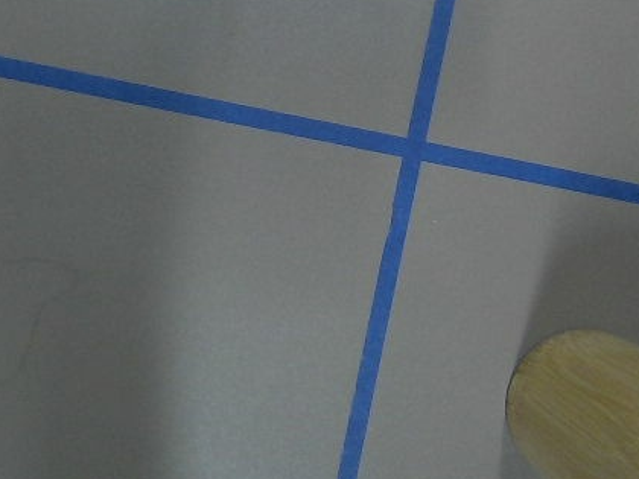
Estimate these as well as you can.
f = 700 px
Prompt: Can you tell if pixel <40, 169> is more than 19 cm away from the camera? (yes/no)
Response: yes

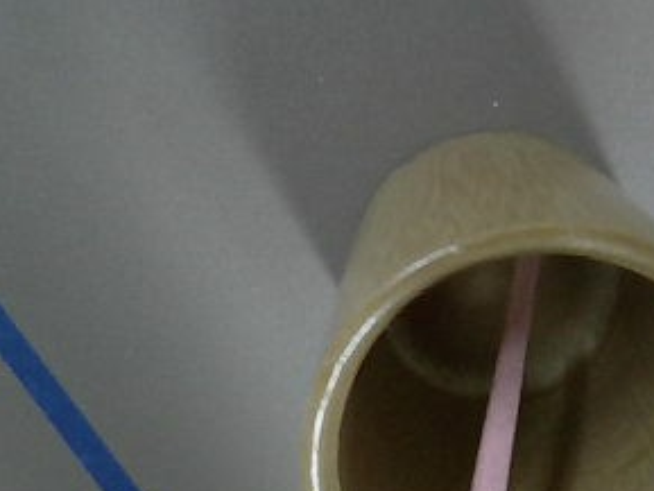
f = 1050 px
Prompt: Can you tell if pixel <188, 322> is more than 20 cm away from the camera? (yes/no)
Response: yes

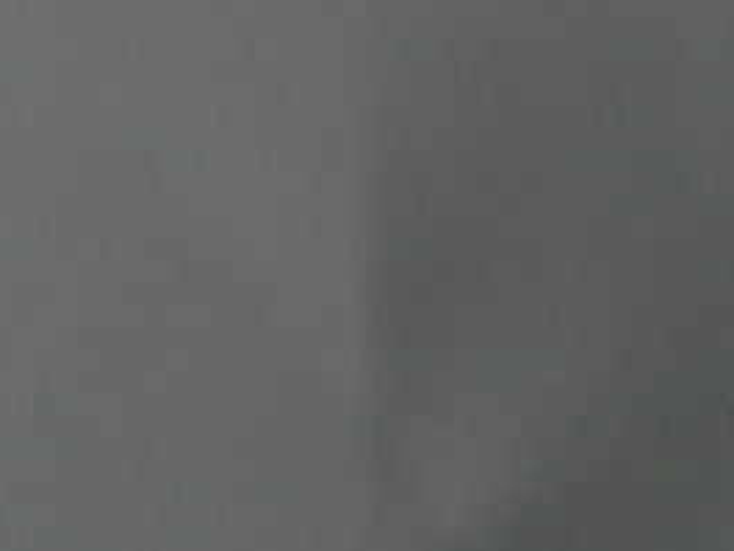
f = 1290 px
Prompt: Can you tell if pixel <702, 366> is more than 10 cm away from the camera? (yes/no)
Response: yes

